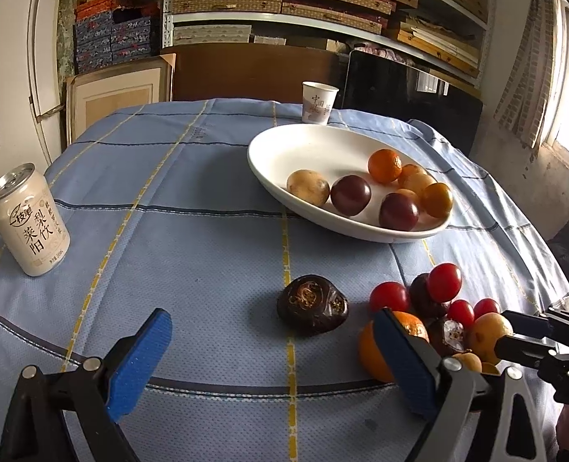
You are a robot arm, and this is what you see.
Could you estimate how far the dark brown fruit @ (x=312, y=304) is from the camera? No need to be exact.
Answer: Roughly 16 cm
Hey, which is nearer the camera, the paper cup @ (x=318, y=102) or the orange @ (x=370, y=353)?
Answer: The orange
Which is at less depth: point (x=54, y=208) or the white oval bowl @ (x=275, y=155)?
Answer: Point (x=54, y=208)
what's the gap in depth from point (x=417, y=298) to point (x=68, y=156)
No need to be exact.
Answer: Roughly 11 cm
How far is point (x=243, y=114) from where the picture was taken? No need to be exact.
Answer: Roughly 49 cm
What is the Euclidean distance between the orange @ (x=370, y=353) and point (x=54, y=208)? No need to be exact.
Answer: Roughly 28 cm
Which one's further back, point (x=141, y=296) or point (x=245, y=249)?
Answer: Point (x=245, y=249)
